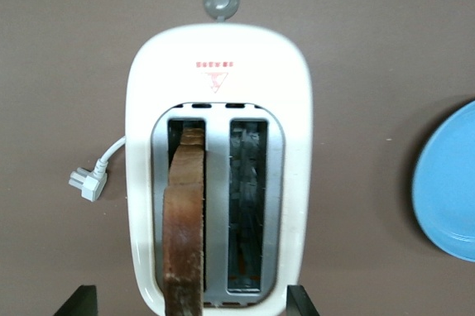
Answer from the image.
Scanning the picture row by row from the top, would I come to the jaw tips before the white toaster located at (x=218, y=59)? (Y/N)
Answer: N
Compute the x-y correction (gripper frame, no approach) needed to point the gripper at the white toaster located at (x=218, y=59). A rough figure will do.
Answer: right: 14 mm and up: 128 mm
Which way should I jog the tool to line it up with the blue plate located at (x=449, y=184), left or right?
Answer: right
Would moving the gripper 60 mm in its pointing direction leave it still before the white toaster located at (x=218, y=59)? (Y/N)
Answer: N
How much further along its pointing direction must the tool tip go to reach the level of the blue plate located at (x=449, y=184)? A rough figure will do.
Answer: about 211 mm
